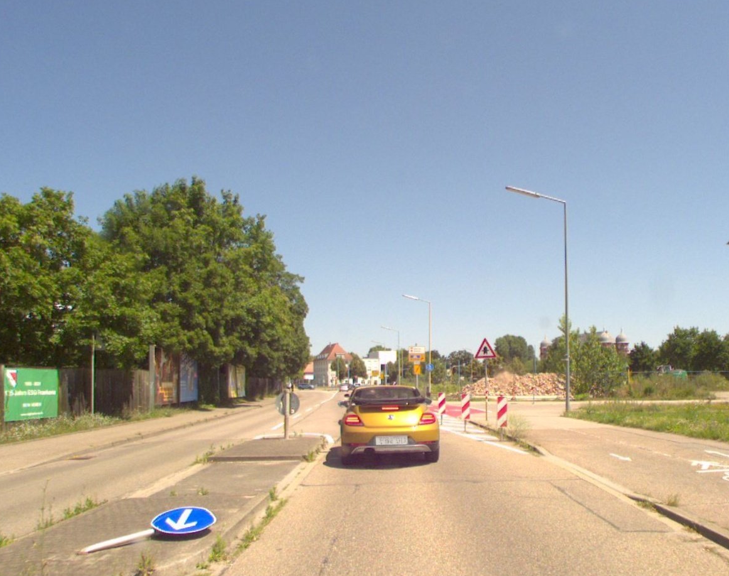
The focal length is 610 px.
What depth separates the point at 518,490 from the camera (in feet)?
25.5

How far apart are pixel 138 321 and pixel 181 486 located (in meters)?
14.7

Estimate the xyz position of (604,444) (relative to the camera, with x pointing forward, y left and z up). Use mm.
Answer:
(12209, -5123, -3259)

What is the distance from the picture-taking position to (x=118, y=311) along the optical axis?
870 inches

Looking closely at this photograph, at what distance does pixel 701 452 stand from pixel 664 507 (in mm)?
5030

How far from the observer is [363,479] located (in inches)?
366

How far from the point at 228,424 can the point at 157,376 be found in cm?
633

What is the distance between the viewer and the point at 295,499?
307 inches

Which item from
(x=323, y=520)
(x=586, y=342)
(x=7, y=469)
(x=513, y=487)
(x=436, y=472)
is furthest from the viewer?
(x=586, y=342)

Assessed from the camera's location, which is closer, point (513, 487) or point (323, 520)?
point (323, 520)

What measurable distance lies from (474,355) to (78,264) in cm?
1417

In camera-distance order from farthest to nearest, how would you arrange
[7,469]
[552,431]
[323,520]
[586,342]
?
[586,342], [552,431], [7,469], [323,520]

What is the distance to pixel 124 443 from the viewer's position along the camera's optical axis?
54.4 ft

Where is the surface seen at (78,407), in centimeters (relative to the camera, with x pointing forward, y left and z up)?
(2145, 971, -415)

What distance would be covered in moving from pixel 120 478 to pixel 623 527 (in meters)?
8.09

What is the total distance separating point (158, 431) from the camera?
19.5 metres

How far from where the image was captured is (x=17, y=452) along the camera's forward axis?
13.9 meters

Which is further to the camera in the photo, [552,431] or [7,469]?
[552,431]

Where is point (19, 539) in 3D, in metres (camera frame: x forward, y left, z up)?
(6.16, 3.46, -2.52)

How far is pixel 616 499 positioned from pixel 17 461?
38.3 feet

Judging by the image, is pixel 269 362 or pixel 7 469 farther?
pixel 269 362

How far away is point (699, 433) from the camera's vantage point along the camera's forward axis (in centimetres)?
1309

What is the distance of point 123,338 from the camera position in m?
22.1
